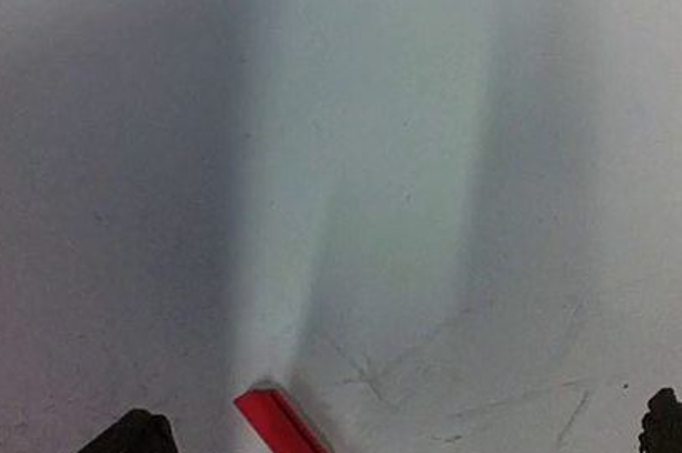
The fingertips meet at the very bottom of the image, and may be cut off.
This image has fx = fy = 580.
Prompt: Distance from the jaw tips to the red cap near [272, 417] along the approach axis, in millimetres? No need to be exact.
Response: 59

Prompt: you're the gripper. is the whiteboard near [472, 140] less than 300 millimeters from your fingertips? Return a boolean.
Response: True

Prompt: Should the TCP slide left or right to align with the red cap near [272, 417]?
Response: left

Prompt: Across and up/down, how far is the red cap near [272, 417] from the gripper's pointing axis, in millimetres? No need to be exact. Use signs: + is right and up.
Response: -46, -70

